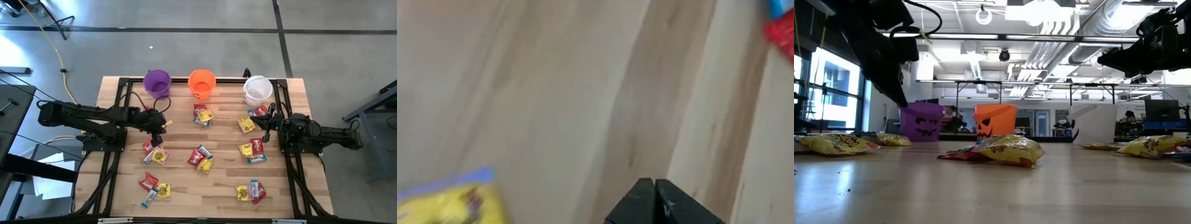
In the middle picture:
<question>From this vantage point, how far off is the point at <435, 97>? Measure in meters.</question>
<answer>Roughly 0.193 m from the viewpoint.</answer>
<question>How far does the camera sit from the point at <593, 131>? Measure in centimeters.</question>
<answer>Around 19.3 cm.</answer>
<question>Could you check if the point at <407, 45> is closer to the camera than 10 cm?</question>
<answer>No.</answer>
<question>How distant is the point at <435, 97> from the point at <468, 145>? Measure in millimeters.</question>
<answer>It comes to 34 mm.</answer>
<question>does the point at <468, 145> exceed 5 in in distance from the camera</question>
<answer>Yes.</answer>
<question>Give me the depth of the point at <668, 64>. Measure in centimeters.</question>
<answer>The camera is 20.9 cm from the point at <668, 64>.</answer>
